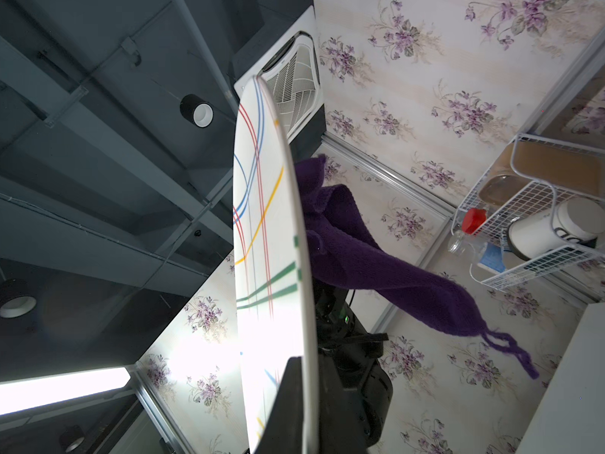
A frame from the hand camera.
Find the depth of the point at (447, 425).
68.1 centimeters.
does the point at (135, 280) sit closer to the lens than the point at (490, 98) does
Reply YES or NO.
NO.
Calculate the distance from the point at (380, 174) to the point at (494, 181).
44.8 centimeters.
Going by depth from the camera, is the point at (559, 335) the nearer one relative to the point at (494, 181)? Reply YES or NO.
NO.
Guess how far the point at (356, 93) is from the lens.
76.5 centimeters.
Check whether the distance from the camera to the point at (380, 174) is below 50 centimeters. Reply YES or NO.
NO.
